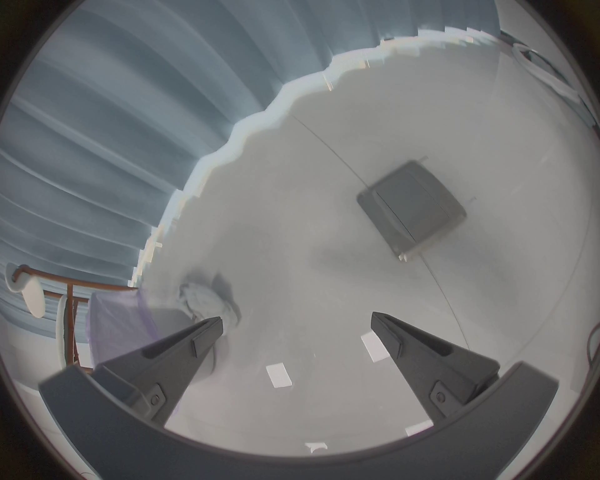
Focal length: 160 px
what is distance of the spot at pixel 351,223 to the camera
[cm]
roughly 22.9 cm

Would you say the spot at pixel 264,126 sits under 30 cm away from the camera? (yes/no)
no

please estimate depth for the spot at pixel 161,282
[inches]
roughly 19.1 in

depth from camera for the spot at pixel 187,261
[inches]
roughly 16.5 in

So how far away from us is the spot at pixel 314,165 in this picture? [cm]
roughly 29.0 cm

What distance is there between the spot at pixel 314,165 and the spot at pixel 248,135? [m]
roughly 0.319 m

